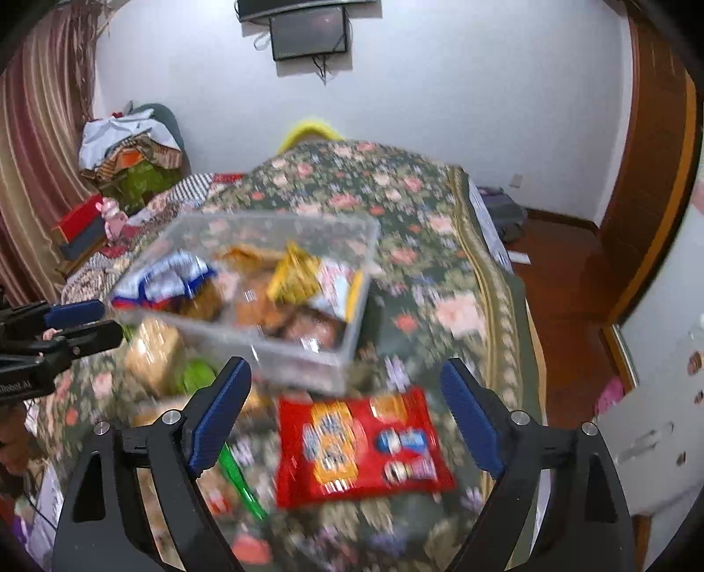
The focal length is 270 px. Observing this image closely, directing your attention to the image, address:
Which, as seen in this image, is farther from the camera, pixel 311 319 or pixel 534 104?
pixel 534 104

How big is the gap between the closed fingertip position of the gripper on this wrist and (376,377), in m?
0.108

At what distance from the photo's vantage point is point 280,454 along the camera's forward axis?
0.182 metres

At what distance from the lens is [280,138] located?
1395 millimetres

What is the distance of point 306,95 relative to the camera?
1.198 meters

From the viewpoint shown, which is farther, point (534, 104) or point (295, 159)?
point (534, 104)

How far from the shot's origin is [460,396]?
0.277ft

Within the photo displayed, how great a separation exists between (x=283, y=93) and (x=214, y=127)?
49.3 centimetres

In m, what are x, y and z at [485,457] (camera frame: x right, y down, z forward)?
(0.041, 0.049, 0.061)

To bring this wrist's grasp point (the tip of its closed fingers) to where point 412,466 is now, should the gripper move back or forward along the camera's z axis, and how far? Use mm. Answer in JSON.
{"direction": "forward", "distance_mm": 20}

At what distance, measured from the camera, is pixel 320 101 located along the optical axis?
4.011 ft

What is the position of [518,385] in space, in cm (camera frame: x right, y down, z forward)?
(15.9, 8.5, 20.1)

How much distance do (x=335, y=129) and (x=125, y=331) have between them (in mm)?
1487

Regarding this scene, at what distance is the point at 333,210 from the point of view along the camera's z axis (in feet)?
1.706

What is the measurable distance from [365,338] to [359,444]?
105 mm

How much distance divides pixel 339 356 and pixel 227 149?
1753 millimetres

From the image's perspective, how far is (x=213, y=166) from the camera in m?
1.529

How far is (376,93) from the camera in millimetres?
1160

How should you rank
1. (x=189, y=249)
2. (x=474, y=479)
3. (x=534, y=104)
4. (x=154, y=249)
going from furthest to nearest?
(x=534, y=104) → (x=189, y=249) → (x=154, y=249) → (x=474, y=479)

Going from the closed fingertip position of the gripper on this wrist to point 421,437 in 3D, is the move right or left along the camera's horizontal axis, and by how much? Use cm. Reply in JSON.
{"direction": "right", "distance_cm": 5.4}

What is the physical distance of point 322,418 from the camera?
0.187m

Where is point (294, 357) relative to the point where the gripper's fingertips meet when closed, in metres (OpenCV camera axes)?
(-0.034, 0.007, 0.045)

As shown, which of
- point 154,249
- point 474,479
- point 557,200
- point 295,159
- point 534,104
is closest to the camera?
point 474,479

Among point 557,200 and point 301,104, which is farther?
point 557,200

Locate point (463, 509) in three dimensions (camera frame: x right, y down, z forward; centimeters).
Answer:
(8.8, 16.0, 13.8)

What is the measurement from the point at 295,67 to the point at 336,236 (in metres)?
1.421

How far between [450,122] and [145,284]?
1583 millimetres
